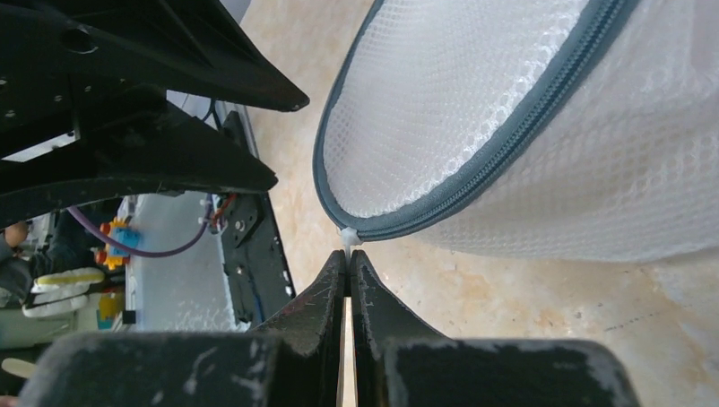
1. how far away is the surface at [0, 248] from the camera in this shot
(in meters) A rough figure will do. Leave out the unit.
2.25
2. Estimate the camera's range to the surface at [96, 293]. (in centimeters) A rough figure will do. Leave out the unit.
276
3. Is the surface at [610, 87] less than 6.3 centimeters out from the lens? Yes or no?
No.
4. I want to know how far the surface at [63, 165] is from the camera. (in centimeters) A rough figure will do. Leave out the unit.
16
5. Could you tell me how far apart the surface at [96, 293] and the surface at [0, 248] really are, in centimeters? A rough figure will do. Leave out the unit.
67
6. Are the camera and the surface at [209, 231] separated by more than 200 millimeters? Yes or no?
Yes.
